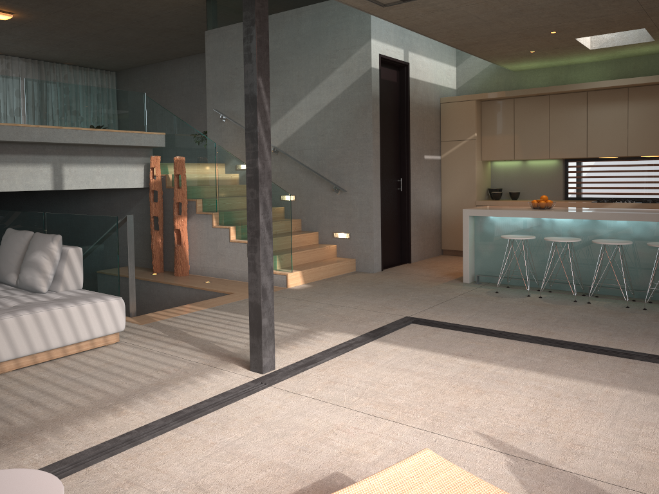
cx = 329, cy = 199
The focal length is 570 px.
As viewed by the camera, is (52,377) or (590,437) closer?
(590,437)

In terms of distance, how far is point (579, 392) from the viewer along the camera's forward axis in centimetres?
348

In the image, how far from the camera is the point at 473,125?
8903mm

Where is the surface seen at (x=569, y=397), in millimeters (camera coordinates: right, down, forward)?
(1435, 1185, 3404)

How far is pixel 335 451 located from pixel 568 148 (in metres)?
6.80

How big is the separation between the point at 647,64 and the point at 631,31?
99 cm

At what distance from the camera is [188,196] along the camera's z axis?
7939 mm

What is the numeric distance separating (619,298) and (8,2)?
398 inches

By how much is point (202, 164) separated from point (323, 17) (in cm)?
269

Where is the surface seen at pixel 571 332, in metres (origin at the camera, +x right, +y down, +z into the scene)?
(2.01, 1.10, 4.71)

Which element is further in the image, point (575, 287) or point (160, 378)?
point (575, 287)

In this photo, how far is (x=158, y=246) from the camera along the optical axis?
7.99m

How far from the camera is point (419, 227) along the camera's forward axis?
8718 millimetres

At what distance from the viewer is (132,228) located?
5544 millimetres

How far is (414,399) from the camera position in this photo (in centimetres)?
340

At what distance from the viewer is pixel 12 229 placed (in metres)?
5.27

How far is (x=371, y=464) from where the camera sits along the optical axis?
2.64 metres

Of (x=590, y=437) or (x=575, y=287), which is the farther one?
(x=575, y=287)

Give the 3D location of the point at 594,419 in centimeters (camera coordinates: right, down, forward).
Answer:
(144, 120, 309)

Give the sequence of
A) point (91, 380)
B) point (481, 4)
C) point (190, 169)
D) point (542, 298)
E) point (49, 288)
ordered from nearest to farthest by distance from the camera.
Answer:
point (91, 380) < point (49, 288) < point (481, 4) < point (542, 298) < point (190, 169)

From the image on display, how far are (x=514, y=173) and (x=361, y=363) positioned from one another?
6.02m

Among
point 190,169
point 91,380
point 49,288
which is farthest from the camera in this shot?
point 190,169

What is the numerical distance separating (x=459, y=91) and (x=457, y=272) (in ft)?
11.5
